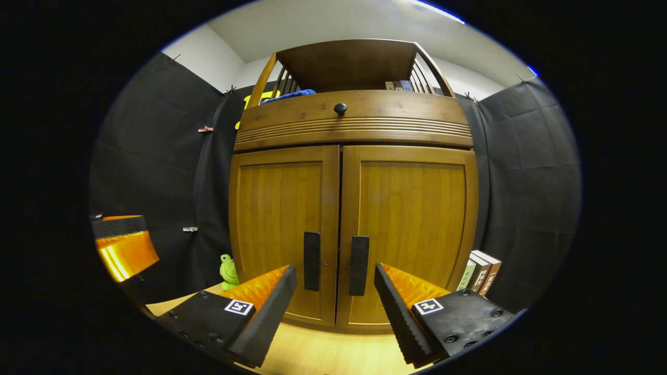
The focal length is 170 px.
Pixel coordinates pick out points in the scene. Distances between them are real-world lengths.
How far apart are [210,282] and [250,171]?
996 millimetres

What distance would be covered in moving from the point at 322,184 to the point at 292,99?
0.257 m

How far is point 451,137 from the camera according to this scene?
261mm

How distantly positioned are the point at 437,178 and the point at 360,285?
0.269 m

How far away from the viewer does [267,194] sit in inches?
13.34

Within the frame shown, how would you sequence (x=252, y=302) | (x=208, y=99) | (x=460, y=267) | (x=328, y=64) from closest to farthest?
(x=252, y=302) < (x=460, y=267) < (x=328, y=64) < (x=208, y=99)

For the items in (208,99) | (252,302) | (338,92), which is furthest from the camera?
(208,99)

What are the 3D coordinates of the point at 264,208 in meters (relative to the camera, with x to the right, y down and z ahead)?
(-0.153, 0.041, 0.339)

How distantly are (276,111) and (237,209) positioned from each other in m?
0.287

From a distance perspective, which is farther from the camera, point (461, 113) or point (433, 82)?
point (433, 82)

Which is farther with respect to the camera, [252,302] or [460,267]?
[460,267]

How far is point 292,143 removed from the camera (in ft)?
1.076

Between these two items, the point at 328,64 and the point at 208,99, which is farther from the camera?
the point at 208,99

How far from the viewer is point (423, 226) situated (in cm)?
27.3

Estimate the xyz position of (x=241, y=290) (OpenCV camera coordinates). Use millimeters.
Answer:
(-68, 81, 87)

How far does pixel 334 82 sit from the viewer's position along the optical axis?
702 mm

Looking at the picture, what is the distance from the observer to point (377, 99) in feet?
0.994

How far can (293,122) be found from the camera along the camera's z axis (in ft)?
1.100

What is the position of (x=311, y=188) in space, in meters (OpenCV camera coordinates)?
(-0.044, -0.005, 0.320)

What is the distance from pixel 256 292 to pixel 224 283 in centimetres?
61.6

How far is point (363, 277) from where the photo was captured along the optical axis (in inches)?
10.58

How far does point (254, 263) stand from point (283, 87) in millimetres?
782

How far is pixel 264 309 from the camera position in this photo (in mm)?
70
